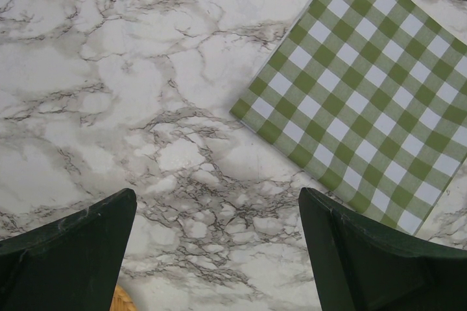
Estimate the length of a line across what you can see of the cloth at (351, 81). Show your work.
Actual size ~ 29.4 cm
Endpoints: (288, 35), (461, 163)
Size in the image = sqrt((461 - 288)**2 + (163 - 35)**2) = 215 px
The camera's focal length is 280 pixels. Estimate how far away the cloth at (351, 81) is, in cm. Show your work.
Depth = focal length * actual size / size in the image = 280 * 29.4 / 215 = 38.3 cm
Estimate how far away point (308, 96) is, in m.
0.381
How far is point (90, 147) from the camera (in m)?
0.353
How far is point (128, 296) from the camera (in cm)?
32.8
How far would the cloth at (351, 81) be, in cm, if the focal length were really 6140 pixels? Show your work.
Depth = focal length * actual size / size in the image = 6140 * 29.4 / 215 = 839.6 cm
